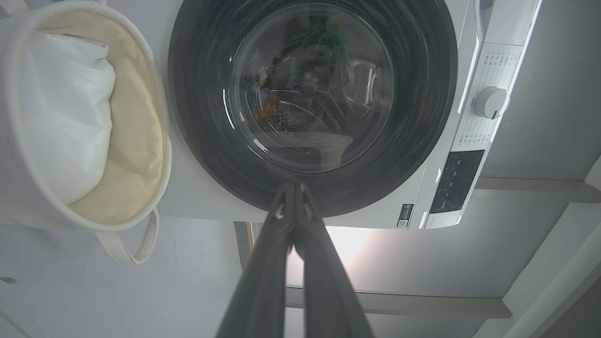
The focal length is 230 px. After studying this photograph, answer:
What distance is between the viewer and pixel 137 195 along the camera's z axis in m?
0.376

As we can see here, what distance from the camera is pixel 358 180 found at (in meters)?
0.456

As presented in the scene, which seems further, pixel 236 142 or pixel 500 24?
pixel 236 142

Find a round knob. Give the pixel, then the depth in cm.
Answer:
[490, 102], 35.6 cm

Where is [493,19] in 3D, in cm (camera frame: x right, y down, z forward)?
(28.2, -20.8, 31.8)

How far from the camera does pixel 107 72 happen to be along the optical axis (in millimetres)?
394

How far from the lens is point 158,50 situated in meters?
0.408

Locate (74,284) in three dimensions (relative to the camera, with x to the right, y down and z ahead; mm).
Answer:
(-475, 257, 467)

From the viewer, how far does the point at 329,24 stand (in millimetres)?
389

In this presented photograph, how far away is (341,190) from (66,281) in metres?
0.593

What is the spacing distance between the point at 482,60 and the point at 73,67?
64.2 cm

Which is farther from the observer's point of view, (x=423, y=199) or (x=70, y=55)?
(x=423, y=199)

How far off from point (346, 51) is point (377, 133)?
161 mm

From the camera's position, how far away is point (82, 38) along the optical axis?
1.156ft

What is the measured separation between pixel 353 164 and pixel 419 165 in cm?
11.9

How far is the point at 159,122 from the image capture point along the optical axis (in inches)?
17.29

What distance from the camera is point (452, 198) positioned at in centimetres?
47.3
